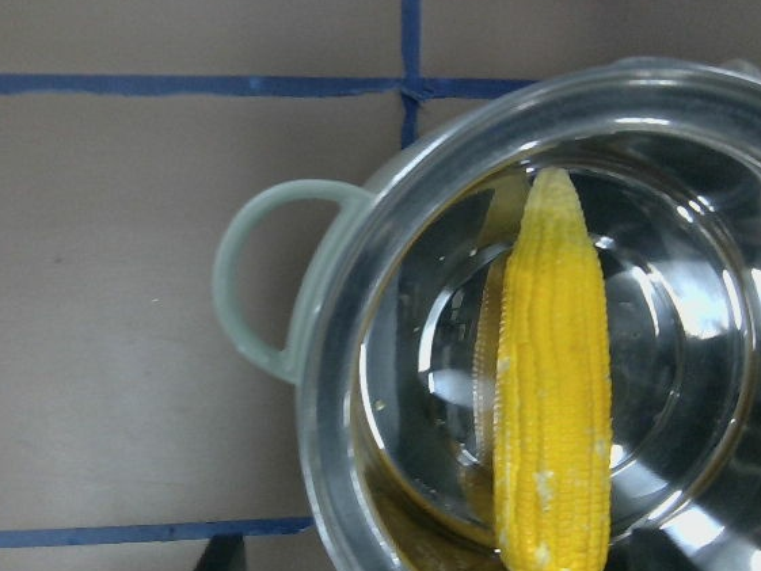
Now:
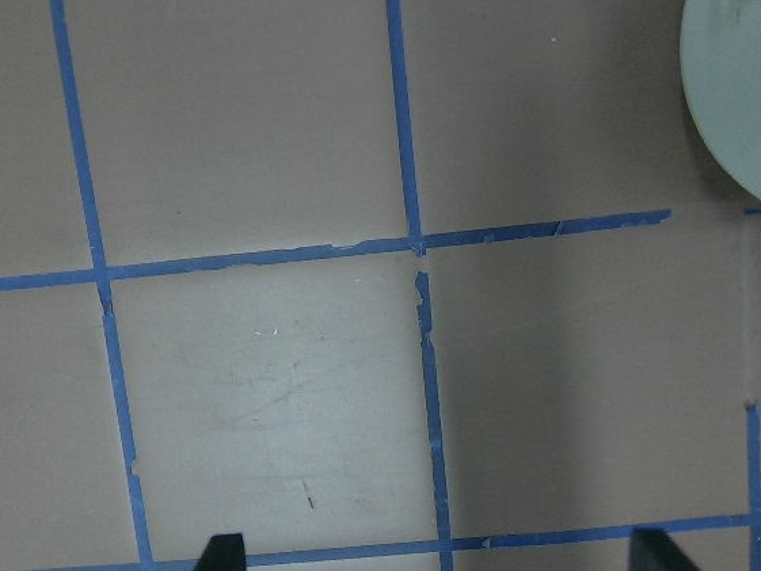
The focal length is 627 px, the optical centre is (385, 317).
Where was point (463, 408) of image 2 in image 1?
out of view
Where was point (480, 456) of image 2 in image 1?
out of view
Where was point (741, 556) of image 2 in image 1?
out of view
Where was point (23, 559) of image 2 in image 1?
out of view
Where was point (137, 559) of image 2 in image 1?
out of view
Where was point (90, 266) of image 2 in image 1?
out of view
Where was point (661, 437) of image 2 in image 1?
out of view
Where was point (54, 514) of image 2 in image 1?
out of view
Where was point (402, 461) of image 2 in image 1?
out of view
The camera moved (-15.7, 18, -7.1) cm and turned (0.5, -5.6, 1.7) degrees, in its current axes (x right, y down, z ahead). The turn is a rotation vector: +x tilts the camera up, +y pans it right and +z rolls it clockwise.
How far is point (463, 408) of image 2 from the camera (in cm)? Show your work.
Same point in image 1: out of view, so can't triangulate
Depth by eye ≈ 48.3 cm
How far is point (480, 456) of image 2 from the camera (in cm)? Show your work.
Same point in image 1: out of view, so can't triangulate
Depth by eye ≈ 48.8 cm
